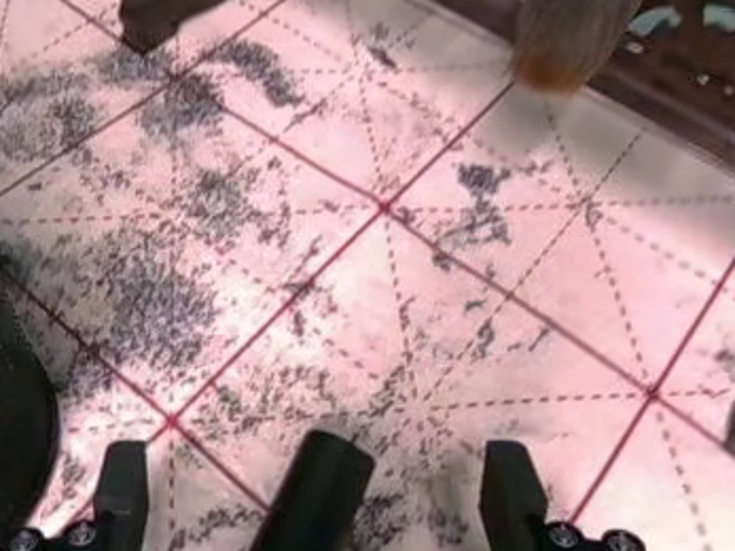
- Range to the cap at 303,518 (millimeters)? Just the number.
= 207
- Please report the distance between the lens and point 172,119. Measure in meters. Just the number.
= 0.291
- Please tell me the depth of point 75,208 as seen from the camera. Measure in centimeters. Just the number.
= 26.4
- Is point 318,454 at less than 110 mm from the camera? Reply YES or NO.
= NO.
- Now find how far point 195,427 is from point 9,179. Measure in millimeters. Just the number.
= 109
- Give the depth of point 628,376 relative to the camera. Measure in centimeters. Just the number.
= 25.7
